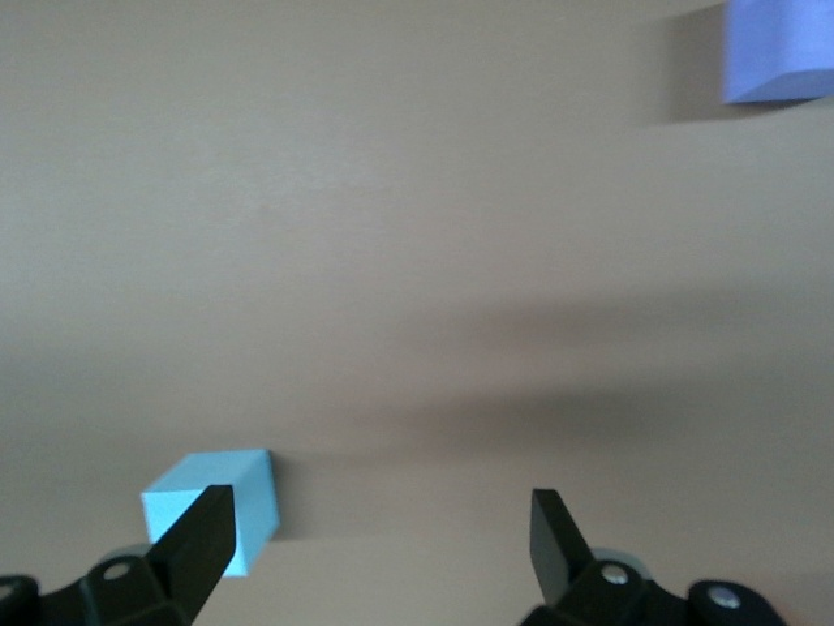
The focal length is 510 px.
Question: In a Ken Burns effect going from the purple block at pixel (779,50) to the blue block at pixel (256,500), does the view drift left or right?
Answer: Left.

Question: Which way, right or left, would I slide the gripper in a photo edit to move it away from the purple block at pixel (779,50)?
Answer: Left.

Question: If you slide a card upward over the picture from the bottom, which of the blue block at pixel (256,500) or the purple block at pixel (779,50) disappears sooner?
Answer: The blue block.

